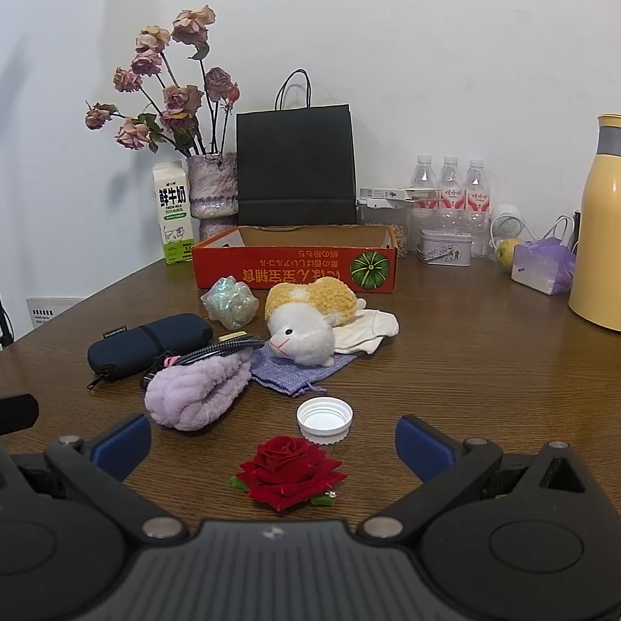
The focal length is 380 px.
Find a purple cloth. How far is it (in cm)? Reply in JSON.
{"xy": [185, 398], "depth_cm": 26.3}
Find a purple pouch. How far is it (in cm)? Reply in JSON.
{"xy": [544, 264], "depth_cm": 51.2}
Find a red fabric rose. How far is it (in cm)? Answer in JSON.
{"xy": [288, 471], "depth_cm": 20.2}
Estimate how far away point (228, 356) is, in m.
0.313
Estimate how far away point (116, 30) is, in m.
0.761
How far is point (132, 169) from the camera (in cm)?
93.8
